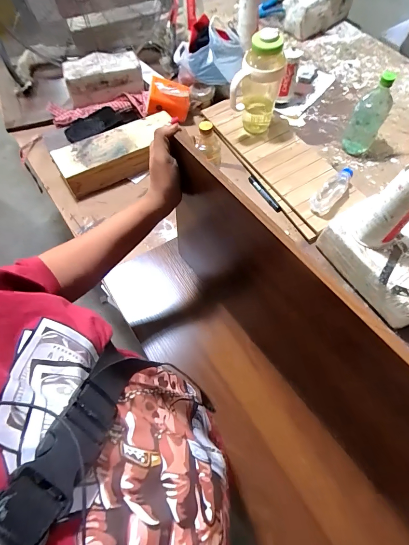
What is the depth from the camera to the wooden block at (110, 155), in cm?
80.3
